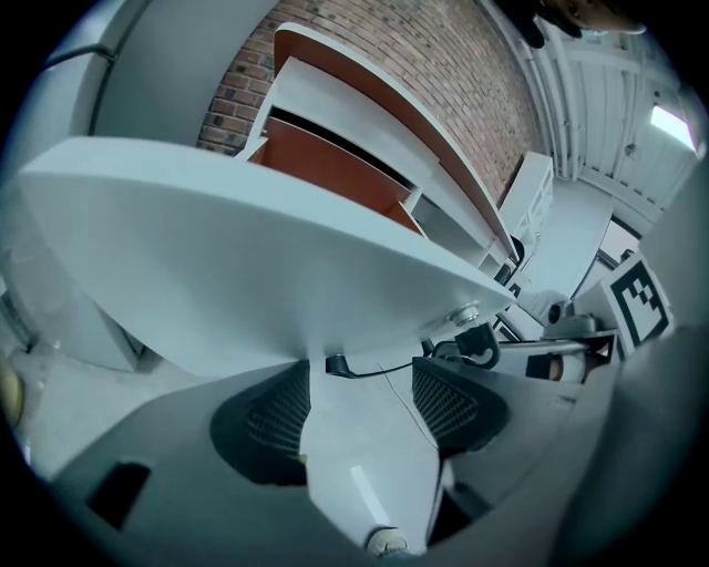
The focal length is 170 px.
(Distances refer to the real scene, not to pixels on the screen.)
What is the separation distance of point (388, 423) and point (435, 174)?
746 mm

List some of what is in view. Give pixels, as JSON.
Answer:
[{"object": "panel", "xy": [244, 256]}]

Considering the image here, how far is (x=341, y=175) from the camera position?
256 millimetres

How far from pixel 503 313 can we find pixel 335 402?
0.943 metres

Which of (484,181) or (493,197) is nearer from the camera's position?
(484,181)

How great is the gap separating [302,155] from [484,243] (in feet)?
2.194

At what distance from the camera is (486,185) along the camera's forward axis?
1085mm

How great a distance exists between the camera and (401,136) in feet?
0.732

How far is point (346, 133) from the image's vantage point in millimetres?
196

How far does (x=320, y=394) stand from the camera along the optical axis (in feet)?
1.501

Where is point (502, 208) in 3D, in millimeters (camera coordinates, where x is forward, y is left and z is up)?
(1206, -1310, 675)

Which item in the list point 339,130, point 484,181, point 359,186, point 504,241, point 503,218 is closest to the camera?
point 339,130

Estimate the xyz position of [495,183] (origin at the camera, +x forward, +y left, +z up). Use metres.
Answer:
(1.109, -1.184, 0.867)

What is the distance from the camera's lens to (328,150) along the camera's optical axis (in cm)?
21.5

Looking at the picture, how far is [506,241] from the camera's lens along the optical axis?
0.536 meters

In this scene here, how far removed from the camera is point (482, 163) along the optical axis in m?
0.934

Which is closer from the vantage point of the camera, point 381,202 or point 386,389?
point 381,202

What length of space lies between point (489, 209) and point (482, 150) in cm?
105.0
